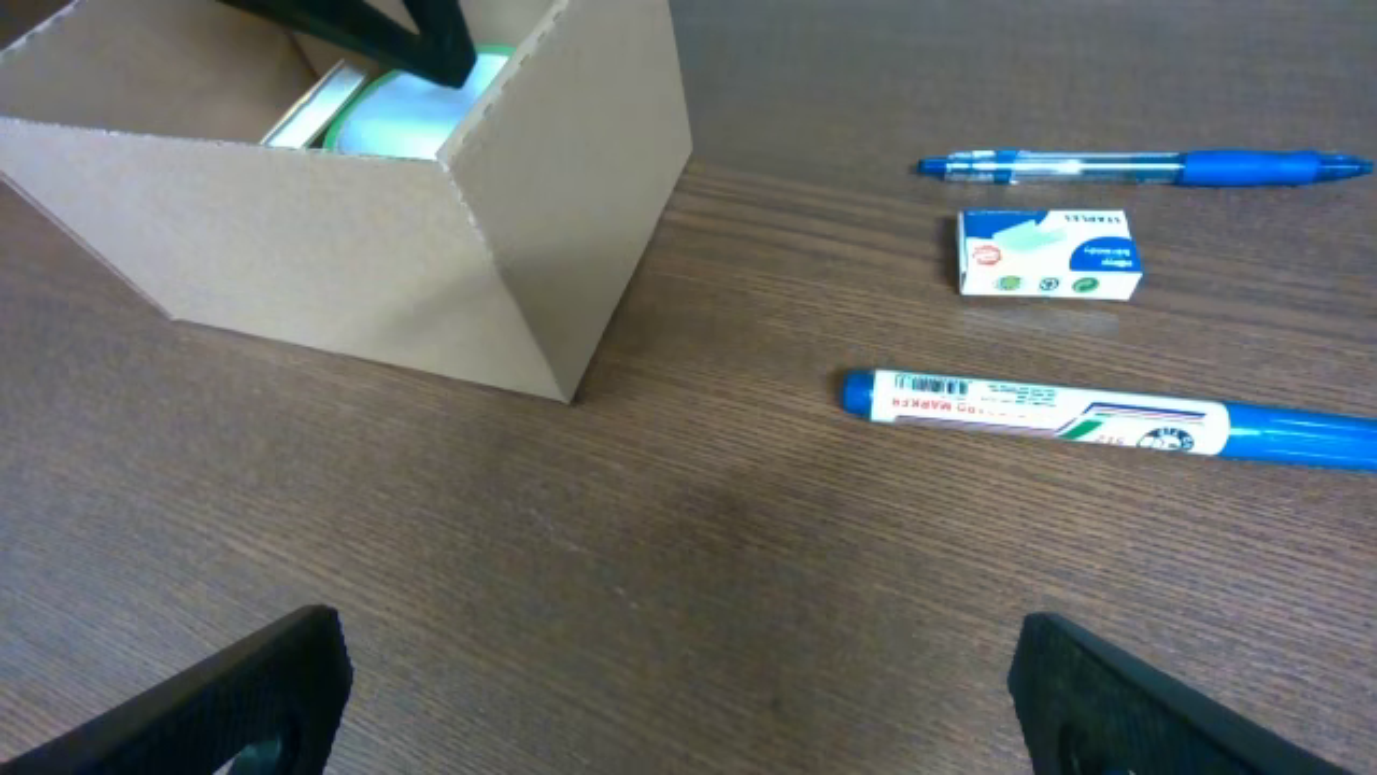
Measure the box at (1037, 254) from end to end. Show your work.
Real size ~ 5.4 cm
Endpoints: (958, 253), (1138, 256)
Apparent size = sqrt((1138 - 958)**2 + (256 - 253)**2) = 180 px
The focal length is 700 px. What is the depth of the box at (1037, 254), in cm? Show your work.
Distance = focal length * real size / apparent size = 700 * 5.4 / 180 = 21.0 cm
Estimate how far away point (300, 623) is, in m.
0.084
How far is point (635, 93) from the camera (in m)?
0.228
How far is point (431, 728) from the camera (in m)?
0.188
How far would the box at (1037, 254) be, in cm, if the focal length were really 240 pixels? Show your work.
Distance = focal length * real size / apparent size = 240 * 5.4 / 180 = 7.2 cm
